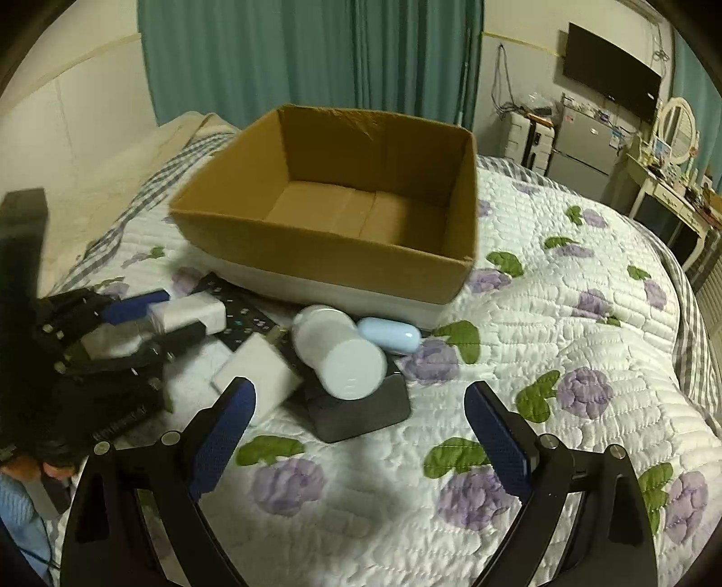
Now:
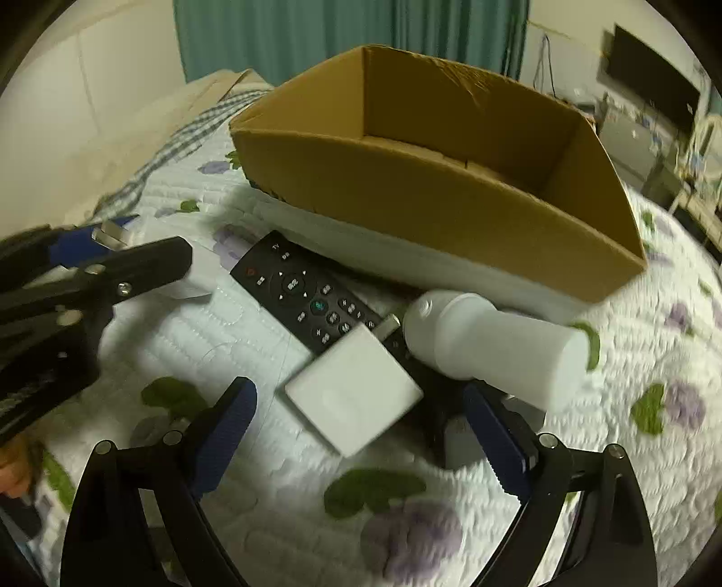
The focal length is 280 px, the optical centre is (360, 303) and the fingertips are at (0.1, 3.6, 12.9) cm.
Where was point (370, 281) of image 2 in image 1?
[277, 303]
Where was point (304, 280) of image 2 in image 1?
[231, 306]
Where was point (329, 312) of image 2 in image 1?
[245, 327]
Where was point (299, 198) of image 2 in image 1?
[216, 252]
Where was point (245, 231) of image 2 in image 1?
[195, 271]
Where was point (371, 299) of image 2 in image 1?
[278, 315]
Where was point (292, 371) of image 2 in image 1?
[218, 369]
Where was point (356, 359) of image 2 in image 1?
[246, 358]
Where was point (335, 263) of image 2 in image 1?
[252, 292]
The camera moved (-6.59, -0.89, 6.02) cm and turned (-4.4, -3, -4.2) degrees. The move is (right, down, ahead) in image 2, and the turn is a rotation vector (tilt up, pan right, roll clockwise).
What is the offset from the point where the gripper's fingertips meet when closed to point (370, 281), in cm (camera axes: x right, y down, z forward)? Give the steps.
In image 1: (277, 303)
Lens distortion: small
With the camera's turn undone = (277, 303) rotated by (4.4, 3, 4.2) degrees = (293, 276)
Parallax in x = 293 - 370 = -77 px
Pixels from centre = 293 - 360 = -67 px
Depth = (focal length × move right - pixels from centre × move ahead) / parallax = (280 × (-6.59) - (-67) × 6.02) / (-77) = (-1845.2 - (-403.34)) / (-77) = -1441.86 / (-77) = 18.7 cm
Right of the camera = (x - centre x) × depth / focal length = (370 - 360) × 18.7 / 280 = 0.7 cm
Down from the camera = (y - centre y) × depth / focal length = (281 - 303) × 18.7 / 280 = -1.5 cm
From the fingertips = (right, down, depth) - fingertips = (0.7, -1.5, 18.7) - (0.1, 3.6, 12.9) = (0.6, -5.1, 5.8) cm
Between the fingers? no
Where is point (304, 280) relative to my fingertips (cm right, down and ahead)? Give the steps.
In image 1: (231, 306)
Lens distortion: too large to triangulate
Depth ≈ 16.4 cm
Right of the camera = (x - centre x) × depth / focal length = (304 - 360) × 16.4 / 280 = -3.3 cm
Down from the camera = (y - centre y) × depth / focal length = (280 - 303) × 16.4 / 280 = -1.3 cm
From the fingertips = (right, down, depth) - fingertips = (-3.3, -1.3, 16.4) - (0.1, 3.6, 12.9) = (-3.4, -4.9, 3.5) cm
Between the fingers? no
